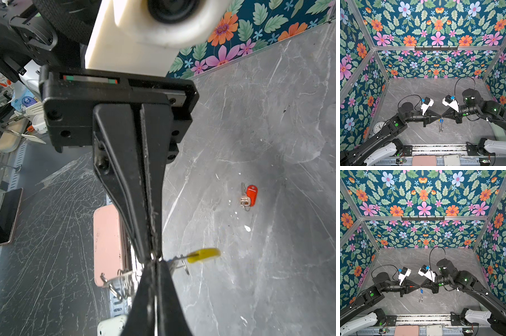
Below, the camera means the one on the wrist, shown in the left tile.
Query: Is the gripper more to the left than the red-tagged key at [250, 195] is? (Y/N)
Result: Y
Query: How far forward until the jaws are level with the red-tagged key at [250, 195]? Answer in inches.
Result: About 11.0 inches.
